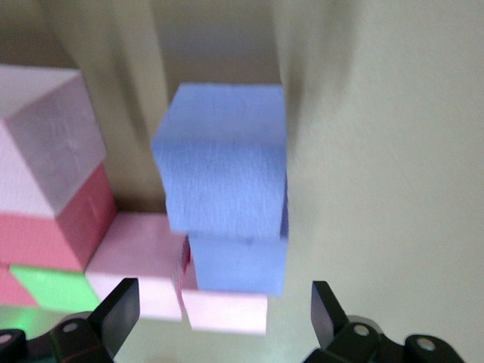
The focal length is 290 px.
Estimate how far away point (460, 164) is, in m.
0.188
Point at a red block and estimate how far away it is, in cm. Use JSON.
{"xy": [63, 242], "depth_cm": 18.2}
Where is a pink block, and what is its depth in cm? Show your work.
Pixel: (140, 247)
Edges: (92, 259), (183, 269)
Apparent size = √((183 − 92)² + (269 − 259)²) = 92 px
Actual size ≈ 6.6 cm
Depth = focal length × actual size / apparent size = 290 × 6.6 / 92 = 20.8 cm
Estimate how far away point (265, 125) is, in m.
0.131
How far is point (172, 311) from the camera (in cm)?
22.8
